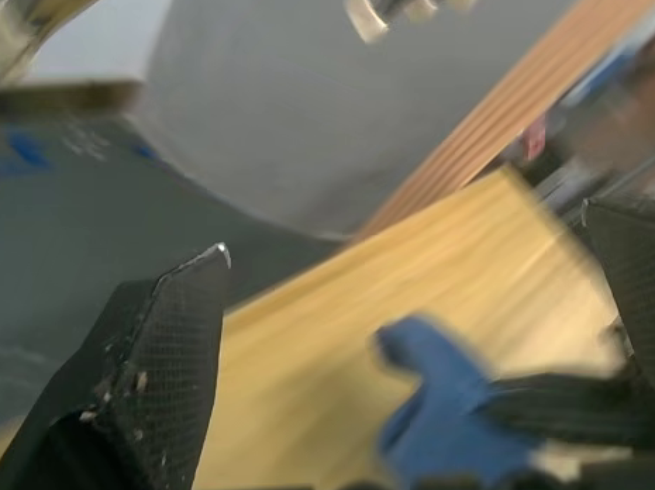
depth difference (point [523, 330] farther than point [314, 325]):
8.1 cm
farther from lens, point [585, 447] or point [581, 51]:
Point [581, 51]
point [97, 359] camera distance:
7.2 cm
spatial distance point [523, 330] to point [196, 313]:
35.6 cm
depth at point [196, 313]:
9.3 cm
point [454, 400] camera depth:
21.7 cm
